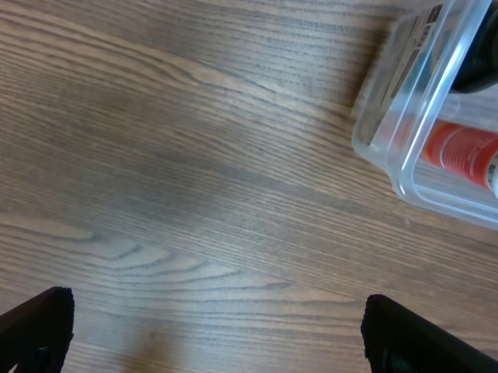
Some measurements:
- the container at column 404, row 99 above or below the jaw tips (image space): Above
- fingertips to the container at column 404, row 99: Right: 4.4 inches, then up: 1.3 inches, then forward: 5.1 inches
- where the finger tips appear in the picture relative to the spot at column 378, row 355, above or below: Above
